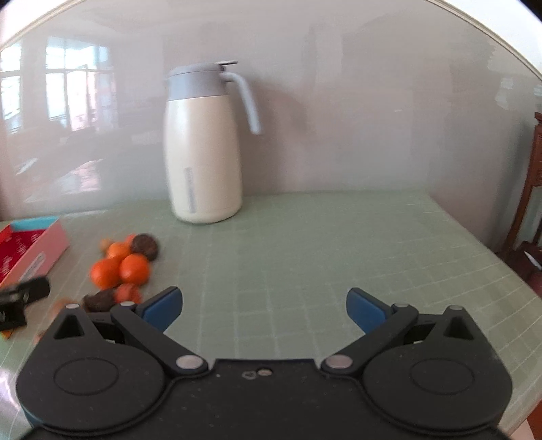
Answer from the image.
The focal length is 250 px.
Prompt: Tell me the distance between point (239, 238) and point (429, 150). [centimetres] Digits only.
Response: 51.0

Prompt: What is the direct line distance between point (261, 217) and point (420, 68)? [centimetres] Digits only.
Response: 50.8

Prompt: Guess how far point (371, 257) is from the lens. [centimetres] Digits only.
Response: 33.9

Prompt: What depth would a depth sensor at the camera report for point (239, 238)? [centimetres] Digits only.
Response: 38.4

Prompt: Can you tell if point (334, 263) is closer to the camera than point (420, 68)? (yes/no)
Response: yes

